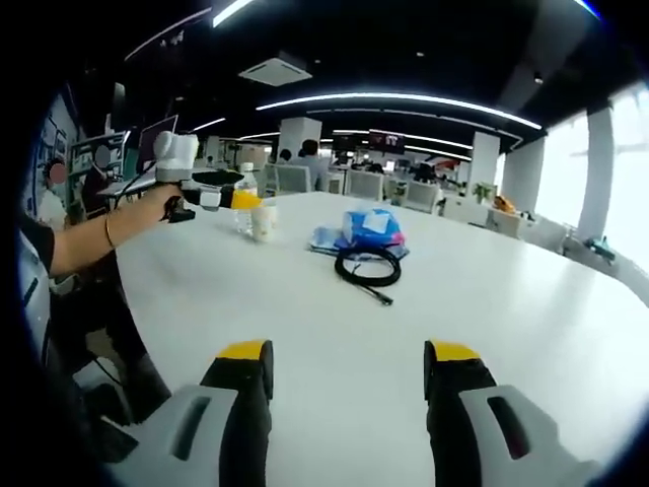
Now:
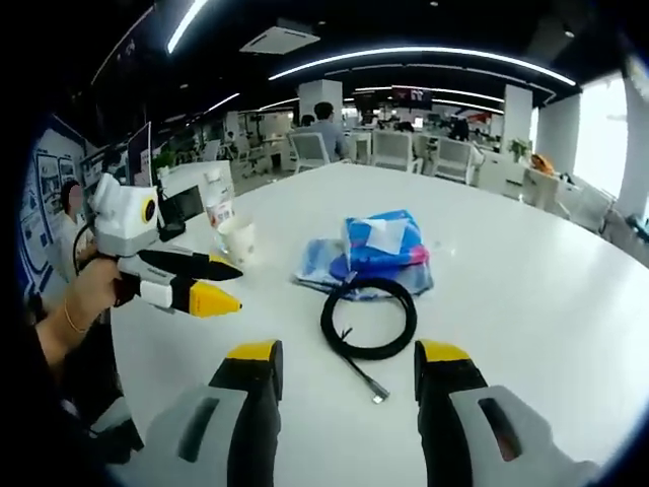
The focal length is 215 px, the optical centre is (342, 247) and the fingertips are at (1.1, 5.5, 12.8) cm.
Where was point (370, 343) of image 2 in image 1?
[372, 275]
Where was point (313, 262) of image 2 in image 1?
[322, 239]
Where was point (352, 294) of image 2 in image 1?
[353, 256]
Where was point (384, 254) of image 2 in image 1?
[374, 233]
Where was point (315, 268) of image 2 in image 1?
[324, 242]
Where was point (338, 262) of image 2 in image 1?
[339, 240]
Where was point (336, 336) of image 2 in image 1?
[346, 272]
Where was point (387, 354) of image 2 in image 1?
[384, 284]
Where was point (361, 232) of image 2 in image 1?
[358, 219]
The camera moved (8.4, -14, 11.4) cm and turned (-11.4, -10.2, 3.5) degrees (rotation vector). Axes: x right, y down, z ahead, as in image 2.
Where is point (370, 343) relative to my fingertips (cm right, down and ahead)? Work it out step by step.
In image 1: (372, 275)
Lens distortion: small
Without the rotation = (372, 275) rotated by (11.4, 10.2, -3.5) degrees = (413, 229)
Disparity in y = 229 - 343 = -114 px
Pixels from centre = 229 - 247 = -18 px
Depth = (focal length * move down - pixels from centre * move ahead) / disparity = (215 * (-14) - (-18) * 11.4) / (-114) = (-3010 - (-205.2)) / (-114) = -2804.8 / (-114) = 24.6 cm
Right of the camera: about 3.5 cm
Down from the camera: about 11.9 cm
Offset = (right, down, depth) - fingertips = (3.5, 11.9, 24.6) - (1.1, 5.5, 12.8) = (2.4, 6.4, 11.8) cm
Between the fingers? no
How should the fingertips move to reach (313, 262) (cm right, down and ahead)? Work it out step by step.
In image 1: (322, 239)
Lens distortion: small
Without the rotation = (322, 239) rotated by (11.4, 10.2, -3.5) degrees = (359, 195)
Disparity in y = 195 - 262 = -67 px
Pixels from centre = 195 - 247 = -52 px
Depth = (focal length * move down - pixels from centre * move ahead) / disparity = (215 * (-14) - (-52) * 11.4) / (-67) = (-3010 - (-592.8)) / (-67) = -2417.2 / (-67) = 36.1 cm
Right of the camera = (x - centre x) * depth / focal length = (313 - 342) * 36.1 / 215 = -4.9 cm
Down from the camera = (y - centre y) * depth / focal length = (262 - 247) * 36.1 / 215 = 2.5 cm
Offset = (right, down, depth) - fingertips = (-4.9, 2.5, 36.1) - (1.1, 5.5, 12.8) = (-6.0, -3.0, 23.3) cm
Between the fingers? no
